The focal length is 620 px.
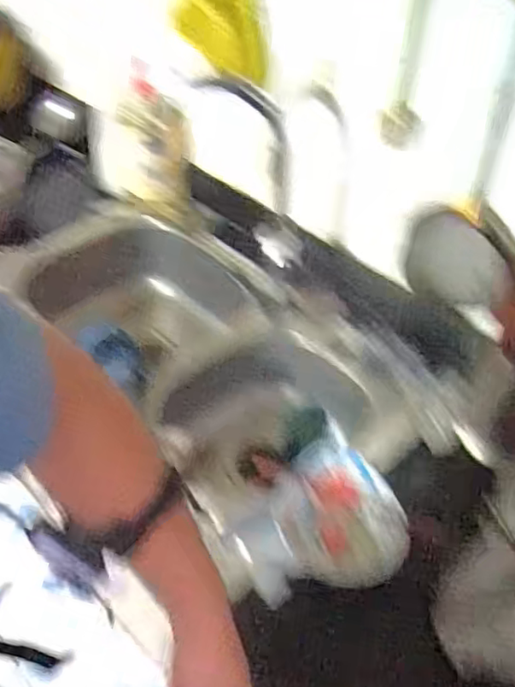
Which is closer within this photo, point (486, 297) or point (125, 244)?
point (486, 297)

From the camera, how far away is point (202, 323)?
1239 millimetres

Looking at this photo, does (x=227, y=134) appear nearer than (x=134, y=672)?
Yes

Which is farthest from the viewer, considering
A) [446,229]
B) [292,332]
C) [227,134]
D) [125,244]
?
[125,244]

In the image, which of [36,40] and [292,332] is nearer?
[292,332]

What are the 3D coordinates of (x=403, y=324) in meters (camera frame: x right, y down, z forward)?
(0.223, -0.029, 0.955)

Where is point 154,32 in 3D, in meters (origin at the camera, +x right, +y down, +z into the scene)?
(-0.195, -0.582, 1.177)

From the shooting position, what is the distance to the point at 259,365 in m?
1.05

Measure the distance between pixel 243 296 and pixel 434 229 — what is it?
40.1 centimetres

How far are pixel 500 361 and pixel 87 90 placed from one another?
45.06 inches

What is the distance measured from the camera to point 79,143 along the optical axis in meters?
1.49

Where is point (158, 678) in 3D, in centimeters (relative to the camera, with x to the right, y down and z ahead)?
(-21.1, 71.4, 128.5)

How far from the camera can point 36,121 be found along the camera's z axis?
5.122 feet

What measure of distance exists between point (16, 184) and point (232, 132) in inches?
18.78

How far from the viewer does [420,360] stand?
95.2 centimetres

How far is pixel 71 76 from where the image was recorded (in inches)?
59.06

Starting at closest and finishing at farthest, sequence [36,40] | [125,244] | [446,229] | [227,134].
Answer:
[446,229]
[227,134]
[125,244]
[36,40]

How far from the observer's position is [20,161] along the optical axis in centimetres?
124.7

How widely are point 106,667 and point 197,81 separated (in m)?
1.14

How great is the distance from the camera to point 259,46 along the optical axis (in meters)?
0.94

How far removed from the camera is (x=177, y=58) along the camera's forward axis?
109.3 centimetres

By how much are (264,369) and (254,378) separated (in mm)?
29

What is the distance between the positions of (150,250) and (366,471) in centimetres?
71.5
